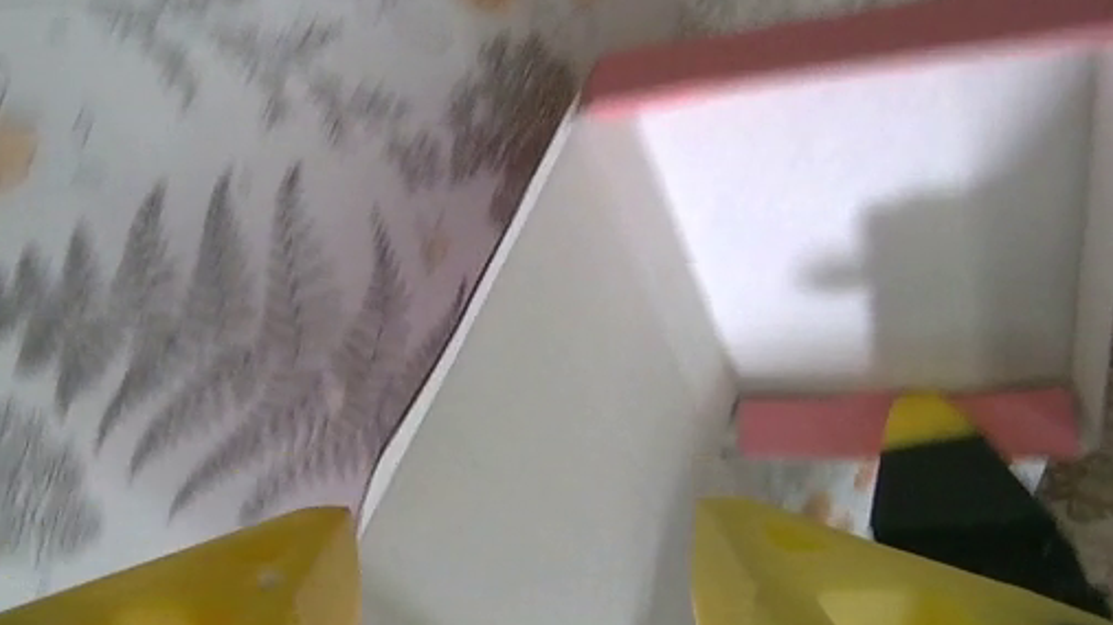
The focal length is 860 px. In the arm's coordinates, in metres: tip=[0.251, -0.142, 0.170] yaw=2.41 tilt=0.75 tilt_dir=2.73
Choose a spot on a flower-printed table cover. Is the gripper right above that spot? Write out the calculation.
Flower-printed table cover: at (207, 7)
Spot straight below the gripper: (96, 263)
Offset right in the picture ≈ 0.034 m
Offset up in the picture ≈ 0.061 m
Picture right, in the arm's axes = (cos(yaw), sin(yaw)) = (cos(2.41), sin(2.41)) = (-0.744, 0.668)
Picture up, in the arm's axes = (-sin(yaw), cos(yaw)) = (-0.668, -0.744)
Move = offset right · picture right + offset up · picture up = 0.034 · (-0.744, 0.668) + 0.061 · (-0.668, -0.744) = (-0.066, -0.023) m
Target = tip + move = (0.251, -0.142) + (-0.066, -0.023) = (0.185, -0.165) m
Length of the move = √((-0.066)² + (-0.023)²) = 0.070 m
Lined up (within 0.02 m)? 0.070 ≥ 0.02, so no
